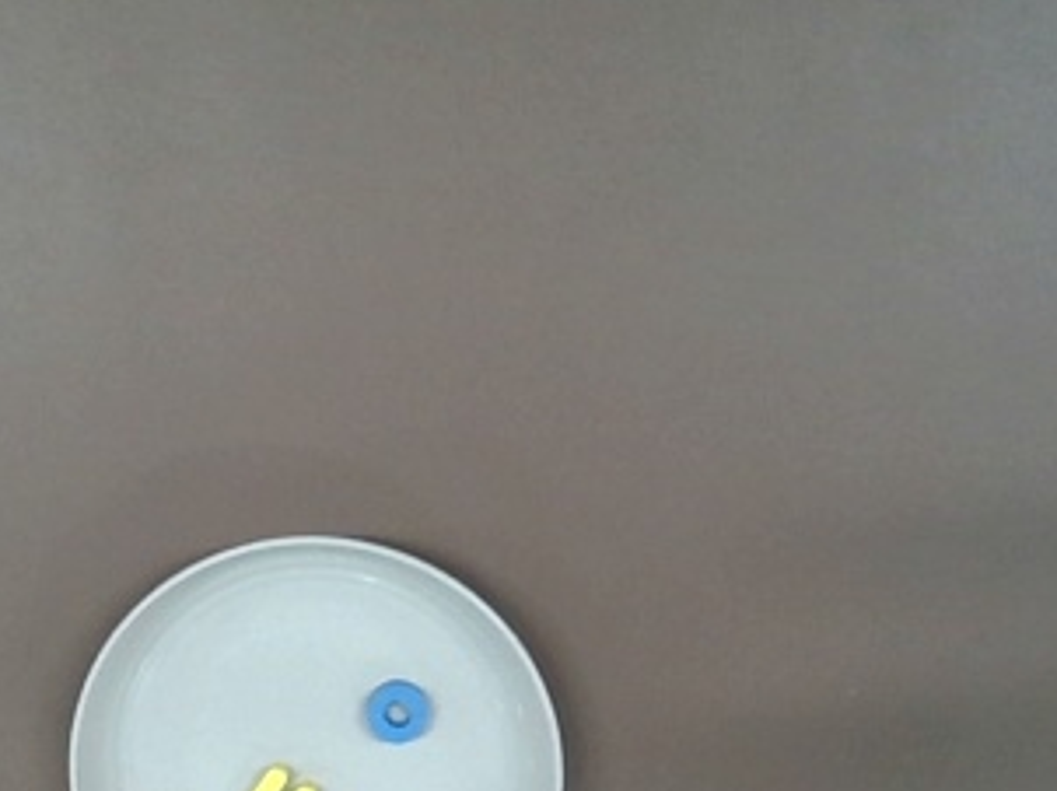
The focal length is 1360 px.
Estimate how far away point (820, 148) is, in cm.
50.7
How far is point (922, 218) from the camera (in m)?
0.510
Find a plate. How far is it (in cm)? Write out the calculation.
Location: (313, 740)
Edge pixels: (71, 770), (561, 770)
Apparent span = 561 - 71 = 490 px
Physical span: about 19.8 cm
Depth = focal length * physical span / apparent span = 1360 * 19.8 / 490 = 55.0 cm
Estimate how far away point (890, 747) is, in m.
0.555
